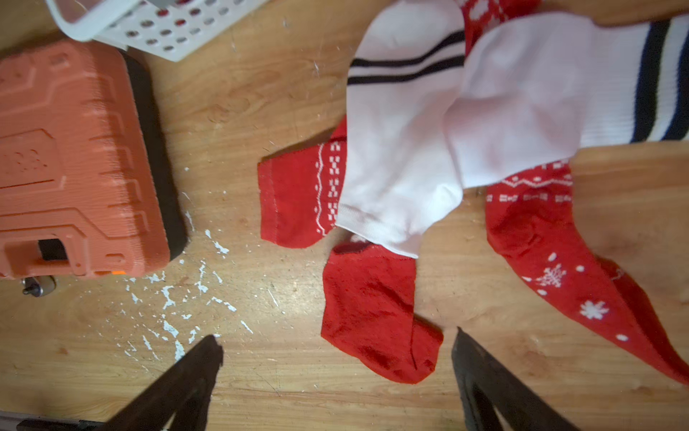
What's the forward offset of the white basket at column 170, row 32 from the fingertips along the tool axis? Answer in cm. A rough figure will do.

Still 16 centimetres.

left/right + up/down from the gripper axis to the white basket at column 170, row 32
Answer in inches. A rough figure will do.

The alignment correction needed for the white basket at column 170, row 32 in the gripper's own frame is 5 inches to the left and 5 inches up.

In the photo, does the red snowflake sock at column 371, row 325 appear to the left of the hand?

no

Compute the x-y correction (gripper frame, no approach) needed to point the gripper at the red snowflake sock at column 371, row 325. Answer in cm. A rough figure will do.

Move the gripper 3 centimetres to the right and 10 centimetres down.

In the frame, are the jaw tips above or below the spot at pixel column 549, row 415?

In the frame, the jaw tips are above the spot at pixel column 549, row 415.

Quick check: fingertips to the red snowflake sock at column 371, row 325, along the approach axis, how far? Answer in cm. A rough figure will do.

About 9 centimetres.

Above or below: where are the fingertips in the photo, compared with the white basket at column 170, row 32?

In the photo, the fingertips are below the white basket at column 170, row 32.

